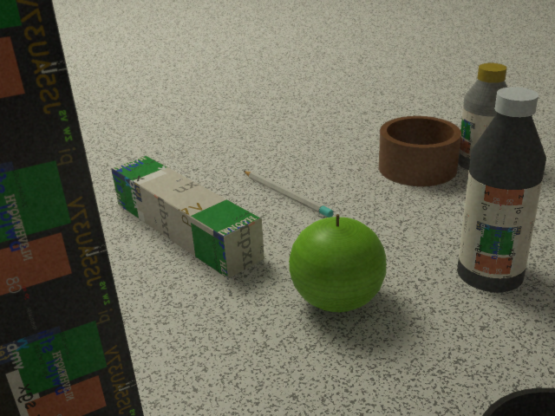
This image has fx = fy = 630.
depth of the box at (190,215) (inches): 22.8
the pencil at (290,194) z-depth (inches): 27.0
far object the spot at pixel (427,159) vs the bottle at (502,195): spot at pixel (427,159)
Euclidean distance the pencil at (290,194) to the box at (190,215) (inches): 5.7
